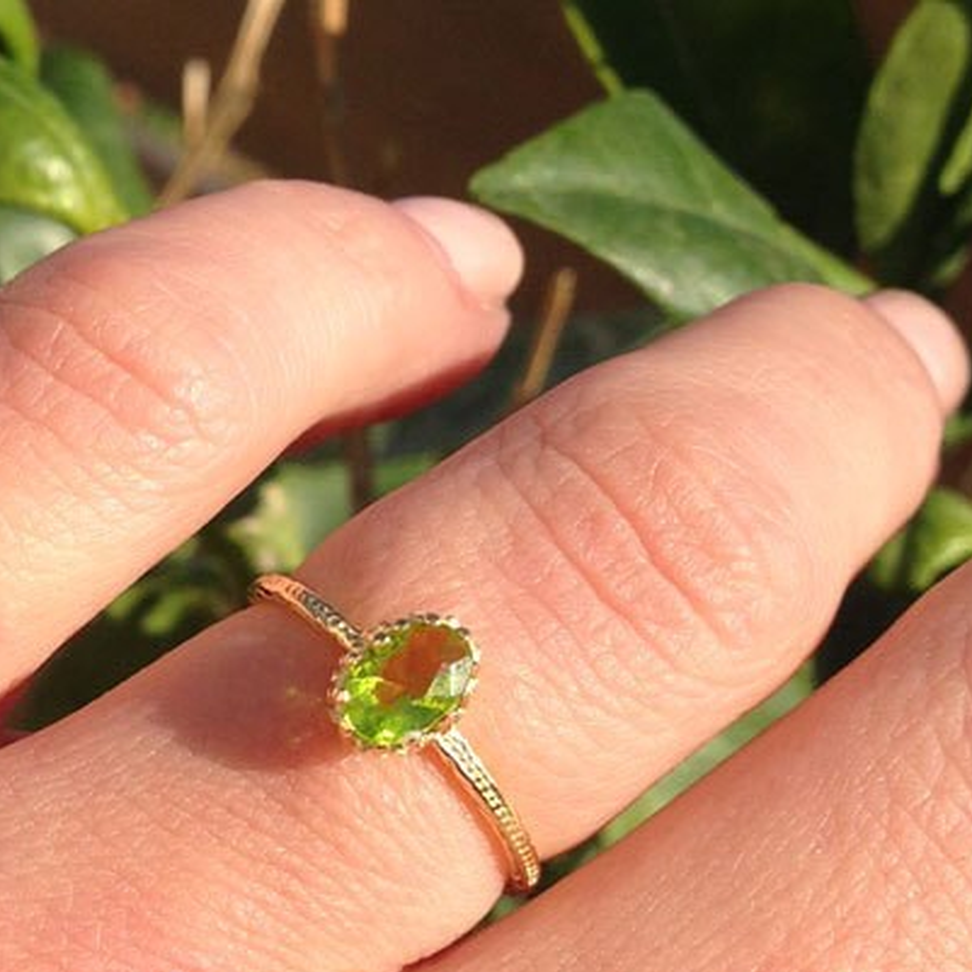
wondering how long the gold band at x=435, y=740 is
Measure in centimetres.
1.9 centimeters

